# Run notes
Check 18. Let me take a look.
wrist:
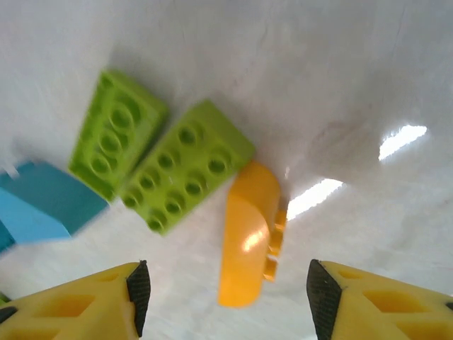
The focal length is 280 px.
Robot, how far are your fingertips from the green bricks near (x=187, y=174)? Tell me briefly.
4.7 centimetres away.
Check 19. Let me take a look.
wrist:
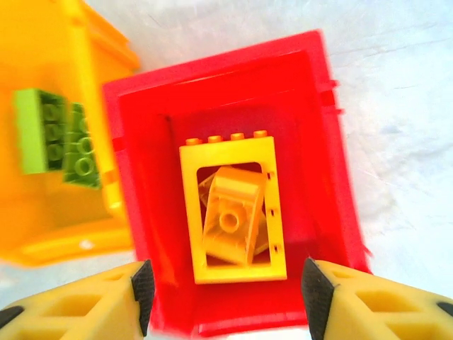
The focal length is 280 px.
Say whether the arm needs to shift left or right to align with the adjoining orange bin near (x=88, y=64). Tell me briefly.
Left for the adjoining orange bin near (x=88, y=64).
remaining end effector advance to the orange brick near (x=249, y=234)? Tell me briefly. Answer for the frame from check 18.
1.8 centimetres ahead.
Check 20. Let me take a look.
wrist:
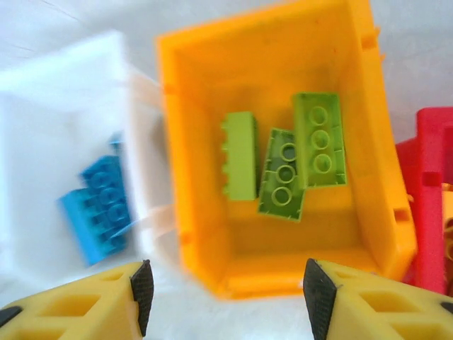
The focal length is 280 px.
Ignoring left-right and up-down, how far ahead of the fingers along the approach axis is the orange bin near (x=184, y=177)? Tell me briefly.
Estimated 7.7 centimetres.
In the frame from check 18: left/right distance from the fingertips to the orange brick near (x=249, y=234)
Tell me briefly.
Something like 0.9 centimetres to the right.
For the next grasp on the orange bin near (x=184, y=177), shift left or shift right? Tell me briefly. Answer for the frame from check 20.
For the orange bin near (x=184, y=177), it's left.
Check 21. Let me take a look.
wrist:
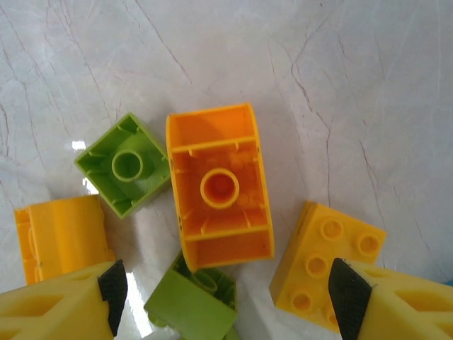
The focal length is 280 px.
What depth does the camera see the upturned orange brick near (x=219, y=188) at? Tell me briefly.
I'd say 10.1 centimetres.
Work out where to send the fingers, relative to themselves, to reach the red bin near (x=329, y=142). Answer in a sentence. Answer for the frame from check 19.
Move 5.1 centimetres to the right, 2.4 centimetres up and 6.3 centimetres forward.
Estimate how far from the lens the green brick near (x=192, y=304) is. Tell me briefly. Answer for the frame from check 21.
Maybe 10.4 centimetres.
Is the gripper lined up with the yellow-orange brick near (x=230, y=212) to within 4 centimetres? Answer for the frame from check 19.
Yes.
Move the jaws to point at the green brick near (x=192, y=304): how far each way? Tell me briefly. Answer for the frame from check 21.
About 1.3 centimetres to the left and 1.9 centimetres down.
